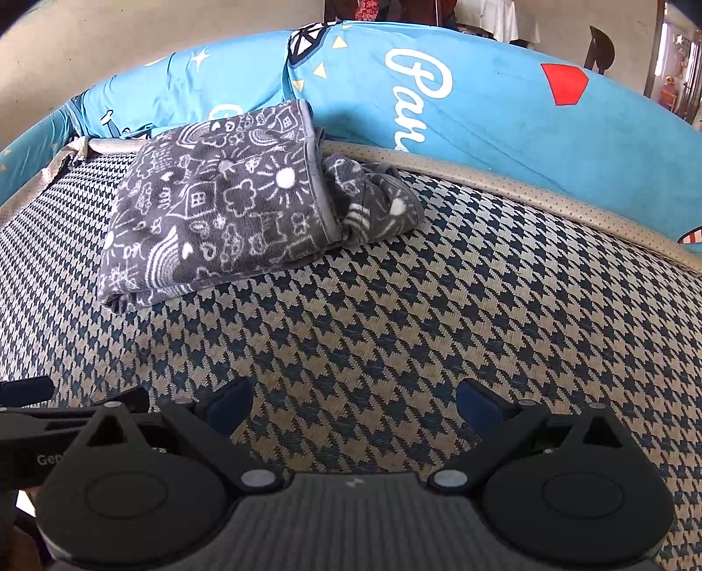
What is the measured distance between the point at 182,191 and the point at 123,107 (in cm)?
52.0

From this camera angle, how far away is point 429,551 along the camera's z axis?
0.04m

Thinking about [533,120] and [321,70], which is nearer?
[533,120]

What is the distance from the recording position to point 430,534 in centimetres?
4.2

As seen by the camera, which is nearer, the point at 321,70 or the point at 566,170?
the point at 566,170

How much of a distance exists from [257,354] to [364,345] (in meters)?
0.08

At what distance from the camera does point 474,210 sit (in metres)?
0.30

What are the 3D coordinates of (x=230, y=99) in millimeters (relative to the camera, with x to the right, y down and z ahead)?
(-189, -315, 405)

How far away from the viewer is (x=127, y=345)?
23.6 centimetres

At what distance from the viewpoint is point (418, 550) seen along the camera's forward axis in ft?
0.13

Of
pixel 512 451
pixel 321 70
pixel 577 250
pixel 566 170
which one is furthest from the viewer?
pixel 321 70

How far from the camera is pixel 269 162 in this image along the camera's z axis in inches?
9.70

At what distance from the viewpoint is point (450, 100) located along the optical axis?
31.2 cm

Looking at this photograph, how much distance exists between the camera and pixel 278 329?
0.790 feet

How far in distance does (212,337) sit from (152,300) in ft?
0.25

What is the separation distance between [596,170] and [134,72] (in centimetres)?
82.4

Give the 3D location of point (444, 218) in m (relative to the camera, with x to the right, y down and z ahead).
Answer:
(0.087, -0.082, 0.296)

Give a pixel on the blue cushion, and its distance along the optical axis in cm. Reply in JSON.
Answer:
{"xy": [505, 101], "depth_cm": 28.7}

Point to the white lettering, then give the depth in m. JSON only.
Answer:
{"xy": [442, 85], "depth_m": 0.305}
